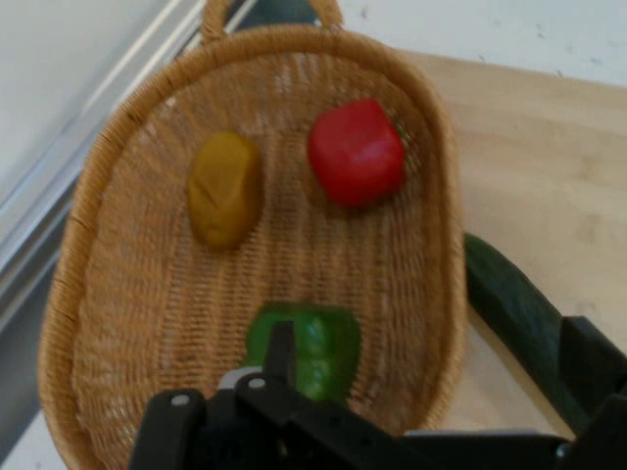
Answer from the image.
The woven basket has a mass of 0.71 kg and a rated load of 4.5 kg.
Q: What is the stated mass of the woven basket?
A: The stated mass of the woven basket is 0.71 kg.
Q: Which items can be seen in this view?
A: A woven basket, a red pepper-like item, a yellowish-brown item, a green pepper, a long dark green vegetable, a pale wooden surface and parts of a dark gripper are visible.
Q: depth of the basket at column 99, row 324
Give it in centimetres.
A: Around 41.7 centimetres.
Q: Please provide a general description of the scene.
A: A woven basket rests on a light surface and contains a red item, a yellowish-brown item and a green item, which resemble vegetables. A long dark green item resembling a cucumber or zucchini lies outside the basket on a pale wooden surface. Dark parts of a gripper are visible along the lower edge of the view.
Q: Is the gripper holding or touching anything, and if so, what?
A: The gripper overlaps the green pepper in the view, but it cannot be clearly determined whether it is touching or holding it.
